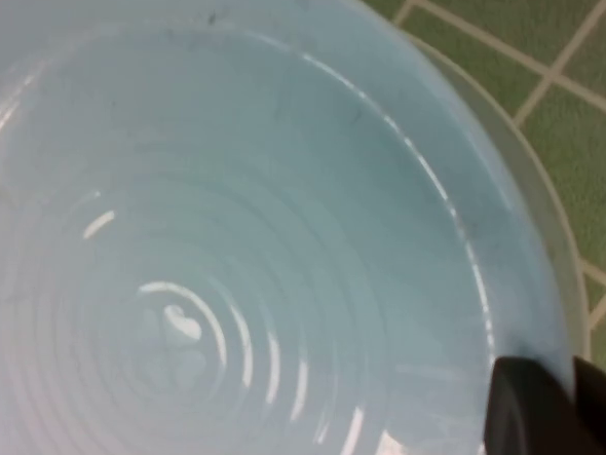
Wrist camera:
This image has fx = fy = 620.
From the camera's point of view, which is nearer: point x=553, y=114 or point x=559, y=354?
point x=559, y=354
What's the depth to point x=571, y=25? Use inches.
approximately 7.4 in
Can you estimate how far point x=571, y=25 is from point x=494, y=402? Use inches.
approximately 5.0 in
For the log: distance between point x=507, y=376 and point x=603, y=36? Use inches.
approximately 5.1 in
